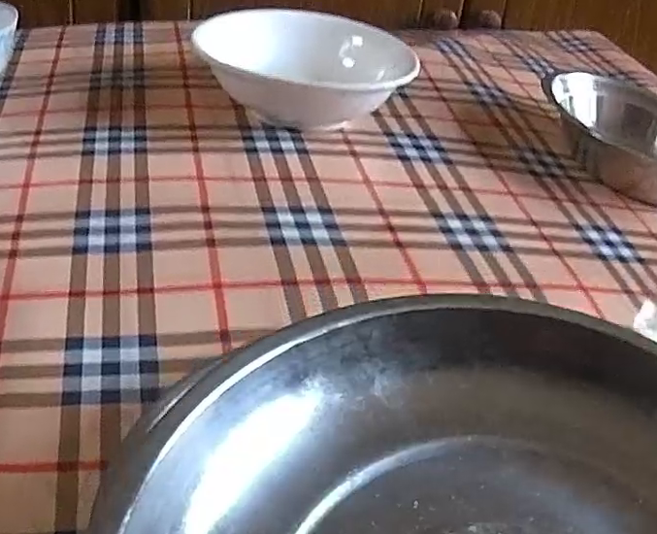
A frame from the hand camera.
Relative to the camera, is the checked table at pixel (184,264) nearer than the white bowl at pixel (306,65)? Answer yes or no.
Answer: yes
closest to cam between the spot at pixel (10,130) and the large steel plate at pixel (476,478)?
Answer: large steel plate at pixel (476,478)
Say which is nearer to the lens: the spot at pixel (582,429) or the steel bowl at pixel (645,138).
Answer: spot at pixel (582,429)
